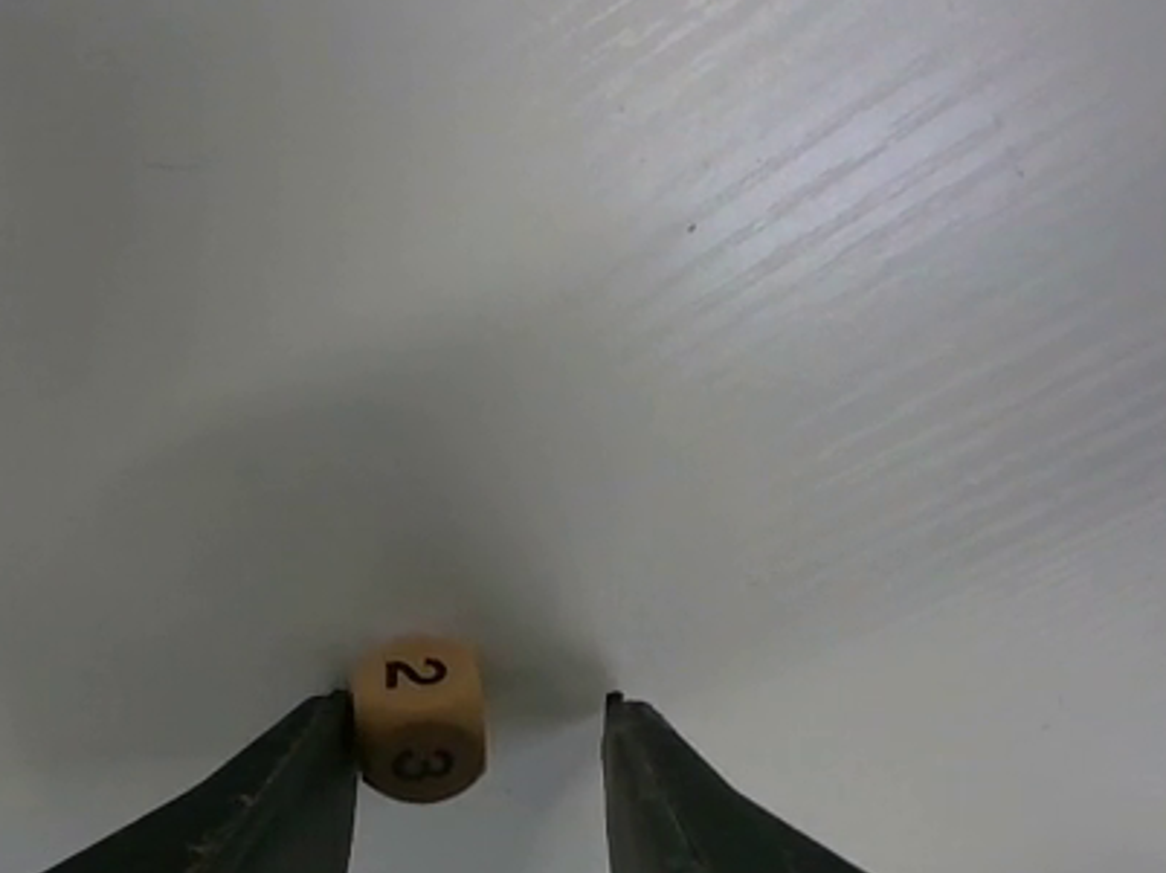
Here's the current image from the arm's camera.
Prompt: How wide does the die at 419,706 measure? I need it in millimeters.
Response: 16

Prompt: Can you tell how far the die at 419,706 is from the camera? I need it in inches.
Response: 5.4

